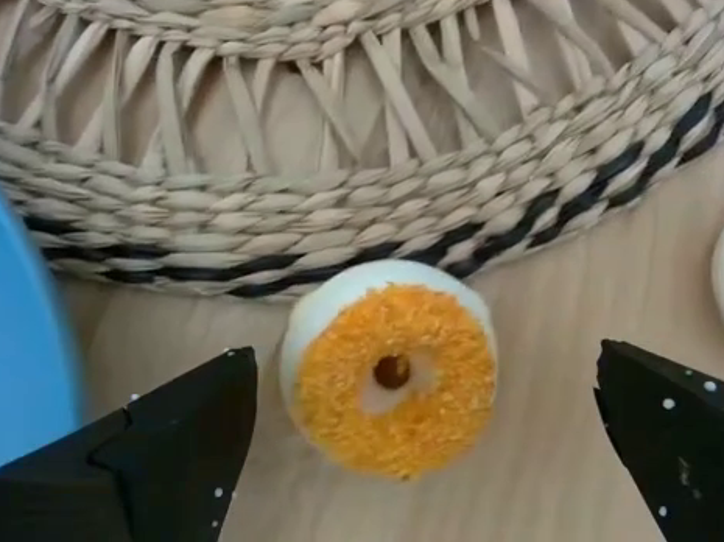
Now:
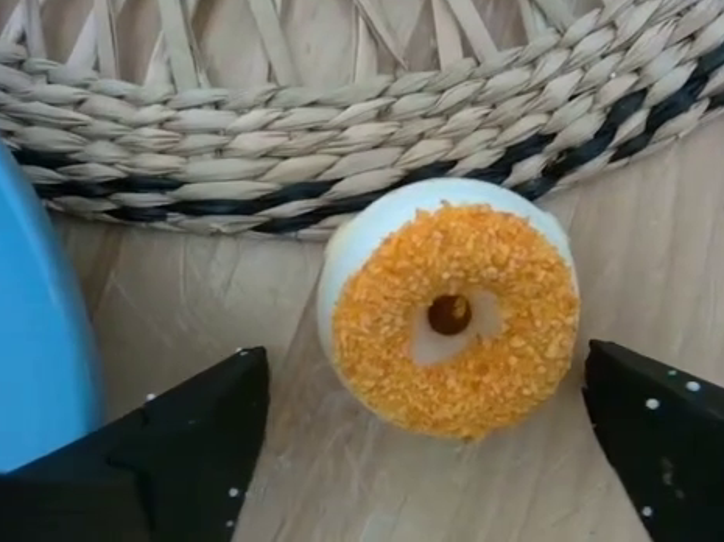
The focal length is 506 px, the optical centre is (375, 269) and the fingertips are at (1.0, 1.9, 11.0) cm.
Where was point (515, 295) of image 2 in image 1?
[444, 358]
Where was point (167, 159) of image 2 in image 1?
[157, 231]
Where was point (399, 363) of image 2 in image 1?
[350, 413]
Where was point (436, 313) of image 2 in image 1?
[381, 371]
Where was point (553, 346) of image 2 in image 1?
[475, 400]
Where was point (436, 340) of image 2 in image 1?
[381, 394]
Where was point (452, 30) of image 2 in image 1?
[400, 135]
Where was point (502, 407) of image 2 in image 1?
[434, 450]
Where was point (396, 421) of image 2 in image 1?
[345, 462]
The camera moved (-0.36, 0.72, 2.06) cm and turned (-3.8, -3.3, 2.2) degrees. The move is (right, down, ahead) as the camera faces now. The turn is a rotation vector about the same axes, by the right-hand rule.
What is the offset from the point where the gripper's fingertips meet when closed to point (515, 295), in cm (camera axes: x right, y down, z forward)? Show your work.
Match in image 1: (444, 358)
Lens distortion: small
With the camera's turn undone = (444, 358) rotated by (3.8, 3.3, -2.2) degrees = (476, 321)
Parallax in x = 476 − 515 = -39 px
Pixels from centre = 476 − 375 = 101 px
Depth = (focal length × move right − pixels from centre × move ahead) ÷ parallax = (506 × (-0.36) − 101 × 2.06) ÷ (-39) = (-182.16 − 208.06) ÷ (-39) = -390.22 ÷ (-39) = 10.0 cm
Right of the camera = (x − centre x) × depth ÷ focal length = (515 − 375) × 10.0 ÷ 506 = 2.8 cm
Down from the camera = (y − centre y) × depth ÷ focal length = (295 − 269) × 10.0 ÷ 506 = 0.5 cm
Offset = (right, down, depth) − fingertips = (2.8, 0.5, 10.0) − (1.0, 1.9, 11.0) = (1.8, -1.4, -1.0) cm
Between the fingers? maybe
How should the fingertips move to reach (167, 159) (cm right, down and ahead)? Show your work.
Match in image 1: (157, 231)
Lens distortion: small
With the camera's turn undone = (157, 231) rotated by (3.8, 3.3, -2.2) degrees = (188, 206)
Parallax in y = 206 − 159 = 47 px
Pixels from centre = 206 − 269 = -63 px
Depth = (focal length × move down − pixels from centre × move ahead) ÷ parallax = (506 × 0.72 − (-63) × 2.06) ÷ 47 = (364.32 − (-129.78)) ÷ 47 = 494.1 ÷ 47 = 10.5 cm
Right of the camera = (x − centre x) × depth ÷ focal length = (167 − 375) × 10.5 ÷ 506 = -4.3 cm
Down from the camera = (y − centre y) × depth ÷ focal length = (159 − 269) × 10.5 ÷ 506 = -2.3 cm
Offset = (right, down, depth) − fingertips = (-4.3, -2.3, 10.5) − (1.0, 1.9, 11.0) = (-5.3, -4.2, -0.5) cm
Between the fingers? no
